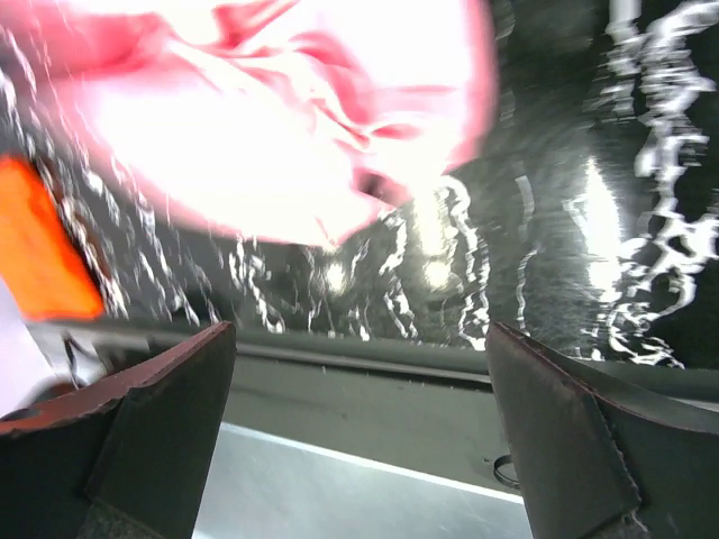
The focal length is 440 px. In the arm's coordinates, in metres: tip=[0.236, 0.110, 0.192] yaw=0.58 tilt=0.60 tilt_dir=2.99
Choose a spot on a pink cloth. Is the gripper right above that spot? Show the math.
Pink cloth: pixel (251, 115)
Where the gripper would land: (486, 189)
Error right in the picture ≈ -0.188 m
Error up in the picture ≈ 0.037 m
Picture right, in the arm's axes = (cos(yaw), sin(yaw)) = (cos(0.58), sin(0.58)) = (0.836, 0.548)
Picture up, in the arm's axes = (-sin(yaw), cos(yaw)) = (-0.548, 0.836)
Move = error right × picture right + error up × picture up = -0.188 × (0.836, 0.548) + 0.037 × (-0.548, 0.836) = (-0.177, -0.072) m
Goal = tip + move = (0.236, 0.110) + (-0.177, -0.072) = (0.059, 0.038) m
Length of the move = √((-0.177)² + (-0.072)²) = 0.191 m
Lined up (within 0.02 m)? 0.191 ≥ 0.02, so no
